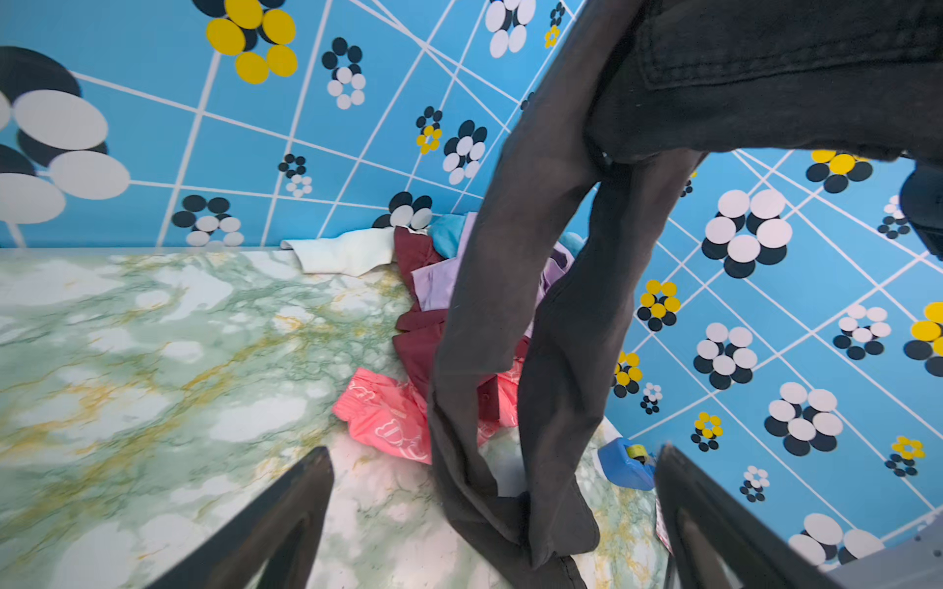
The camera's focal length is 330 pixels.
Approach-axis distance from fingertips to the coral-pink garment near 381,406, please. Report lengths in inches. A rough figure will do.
That'd be 9 inches.
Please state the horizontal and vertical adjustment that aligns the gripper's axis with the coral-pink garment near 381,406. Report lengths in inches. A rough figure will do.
Go 5 inches left and 9 inches down.
